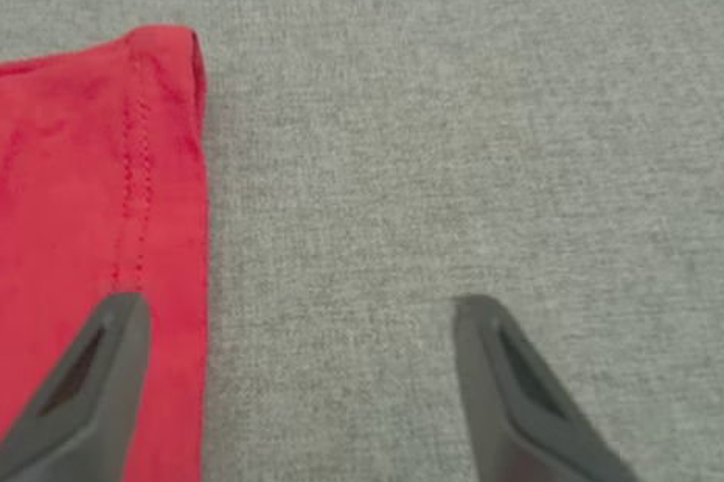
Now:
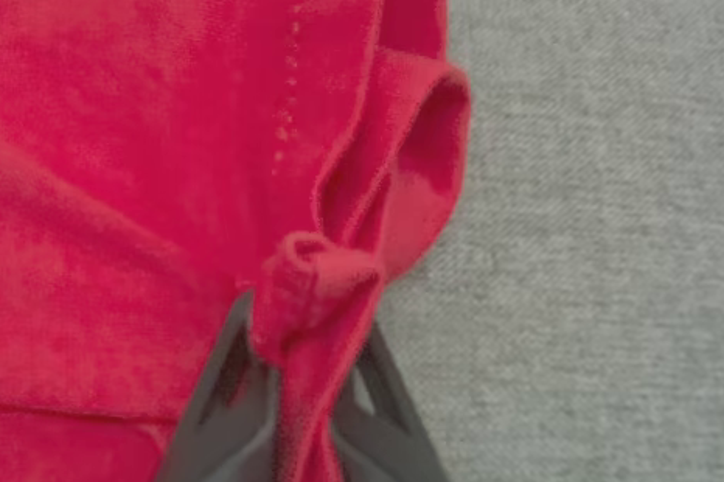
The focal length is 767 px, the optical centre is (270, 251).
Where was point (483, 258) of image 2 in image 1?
out of view
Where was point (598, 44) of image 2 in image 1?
[390, 388]
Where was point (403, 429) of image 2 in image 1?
on the gripper
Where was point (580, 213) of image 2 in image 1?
out of view
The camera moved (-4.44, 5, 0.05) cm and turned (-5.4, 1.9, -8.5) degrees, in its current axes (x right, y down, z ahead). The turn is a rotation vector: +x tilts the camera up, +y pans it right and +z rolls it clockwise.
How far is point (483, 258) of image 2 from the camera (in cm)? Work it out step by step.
In image 1: out of view, so can't triangulate
Depth ≈ 11.2 cm
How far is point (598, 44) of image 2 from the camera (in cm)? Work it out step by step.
In image 1: (390, 388)
Lens distortion: small
With the camera's turn undone = (390, 388) rotated by (5.4, -1.9, 8.5) degrees = (347, 328)
Disparity in y = 328 - 44 = 284 px
Pixels from centre = 328 - 251 = 77 px
Depth = (focal length · move down - pixels from centre · move ahead) / disparity = (767 · 5 - 77 · 0.05) / 284 = (3835 - 3.85) / 284 = 3831.15 / 284 = 13.5 cm
